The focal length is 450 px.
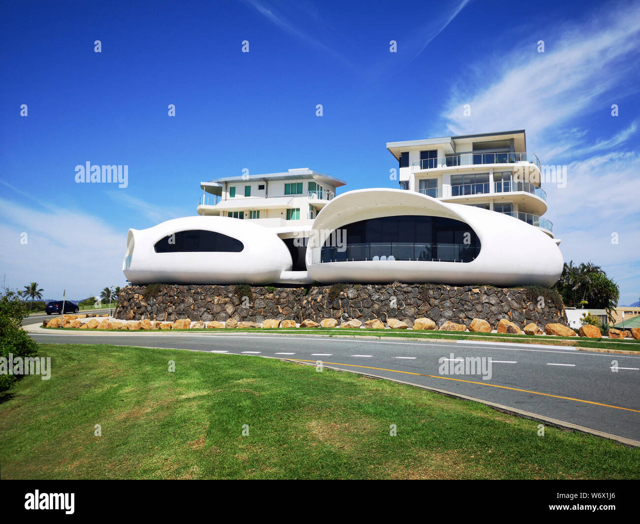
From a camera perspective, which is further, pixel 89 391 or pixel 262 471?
pixel 89 391

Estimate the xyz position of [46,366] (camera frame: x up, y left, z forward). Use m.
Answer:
(-2.56, 6.68, 11.02)

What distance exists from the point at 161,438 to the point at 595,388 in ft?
26.0

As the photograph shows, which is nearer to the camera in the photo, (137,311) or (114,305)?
(137,311)

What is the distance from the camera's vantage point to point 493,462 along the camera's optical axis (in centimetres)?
474

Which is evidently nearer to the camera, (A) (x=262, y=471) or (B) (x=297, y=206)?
(A) (x=262, y=471)

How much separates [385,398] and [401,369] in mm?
3721

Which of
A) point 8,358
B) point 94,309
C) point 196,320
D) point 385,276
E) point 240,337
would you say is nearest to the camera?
point 8,358

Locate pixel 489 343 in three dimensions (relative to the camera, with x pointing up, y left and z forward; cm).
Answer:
(-312, -646, 1723)

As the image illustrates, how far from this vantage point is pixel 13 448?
572cm

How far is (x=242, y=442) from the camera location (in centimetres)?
547

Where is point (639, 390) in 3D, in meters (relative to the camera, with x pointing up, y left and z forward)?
(-2.44, -6.06, 8.55)

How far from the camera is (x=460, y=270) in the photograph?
85.1ft

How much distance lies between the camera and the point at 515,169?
3688 centimetres

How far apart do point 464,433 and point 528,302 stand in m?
23.0

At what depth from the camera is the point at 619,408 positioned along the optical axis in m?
7.24

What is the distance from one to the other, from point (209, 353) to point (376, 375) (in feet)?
19.3

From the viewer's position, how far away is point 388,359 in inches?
500

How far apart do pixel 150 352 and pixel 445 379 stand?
29.1 feet

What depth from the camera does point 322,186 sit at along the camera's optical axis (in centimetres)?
4588

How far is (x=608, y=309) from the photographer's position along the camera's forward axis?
53.9m

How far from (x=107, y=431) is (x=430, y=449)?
4.28 m
